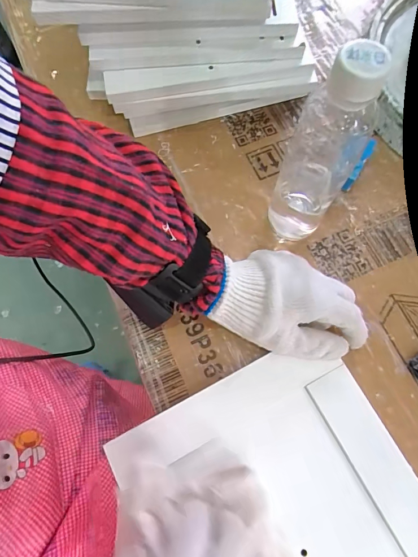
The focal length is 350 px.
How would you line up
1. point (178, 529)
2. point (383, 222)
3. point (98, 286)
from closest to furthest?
point (178, 529) < point (383, 222) < point (98, 286)

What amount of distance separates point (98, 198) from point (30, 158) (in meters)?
0.04

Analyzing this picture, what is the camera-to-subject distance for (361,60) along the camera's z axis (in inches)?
7.76

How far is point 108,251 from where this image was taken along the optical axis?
0.761 feet

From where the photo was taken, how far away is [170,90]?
35.6 cm

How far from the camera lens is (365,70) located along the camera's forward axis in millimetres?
194

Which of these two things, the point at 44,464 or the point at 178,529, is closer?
the point at 178,529

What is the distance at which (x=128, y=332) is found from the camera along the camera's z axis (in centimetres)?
33.6

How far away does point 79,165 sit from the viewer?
0.19 metres

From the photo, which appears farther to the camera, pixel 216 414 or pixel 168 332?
pixel 168 332

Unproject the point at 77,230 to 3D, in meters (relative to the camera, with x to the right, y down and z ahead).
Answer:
(-0.079, -0.029, 0.209)

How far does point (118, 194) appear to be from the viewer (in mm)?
214

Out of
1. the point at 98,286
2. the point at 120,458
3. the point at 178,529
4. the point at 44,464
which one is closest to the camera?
the point at 178,529

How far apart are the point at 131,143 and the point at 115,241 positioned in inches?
3.08

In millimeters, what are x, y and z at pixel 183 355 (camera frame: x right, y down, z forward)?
(-24, 72, 328)

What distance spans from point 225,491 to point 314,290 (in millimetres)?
172

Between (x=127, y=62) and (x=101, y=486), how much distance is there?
0.41 metres

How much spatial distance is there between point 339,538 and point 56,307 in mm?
1060

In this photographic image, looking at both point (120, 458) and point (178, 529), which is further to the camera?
point (120, 458)

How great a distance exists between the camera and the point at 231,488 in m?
0.27

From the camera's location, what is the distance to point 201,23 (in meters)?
0.33

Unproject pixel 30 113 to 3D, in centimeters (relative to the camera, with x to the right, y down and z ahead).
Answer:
(-9.2, -8.5, 17.9)

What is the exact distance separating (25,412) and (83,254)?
0.21 meters
